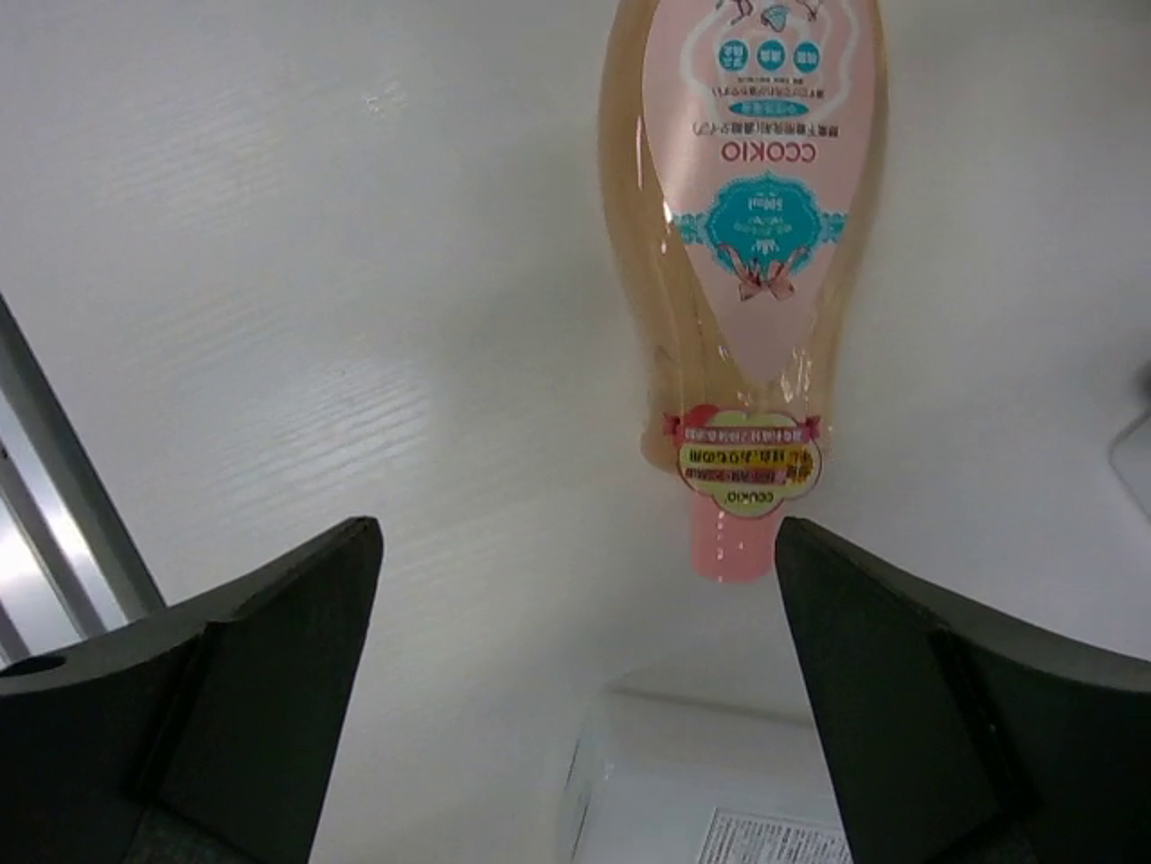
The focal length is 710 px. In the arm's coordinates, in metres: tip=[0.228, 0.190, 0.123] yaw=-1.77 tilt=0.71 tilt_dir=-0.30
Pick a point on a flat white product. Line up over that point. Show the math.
Flat white product: pixel (720, 792)
Going straight down, the gripper lands at: (552, 442)
Gap right in the picture ~ 0.055 m
Gap up in the picture ~ -0.121 m
Picture right, in the arm's axes = (cos(yaw), sin(yaw)) = (cos(-1.77), sin(-1.77)) = (-0.198, -0.980)
Picture up, in the arm's axes = (-sin(yaw), cos(yaw)) = (0.980, -0.198)
Move = gap right * picture right + gap up * picture up = 0.055 * (-0.198, -0.980) + (-0.121) * (0.980, -0.198) = (-0.129, -0.030) m
New position = tip + move = (0.228, 0.190) + (-0.129, -0.030) = (0.099, 0.160) m
Distance to move = sqrt((-0.129)**2 + (-0.030)**2) = 0.132 m
Lined up before the move (within 0.02 m)? 0.132 >= 0.02, so no
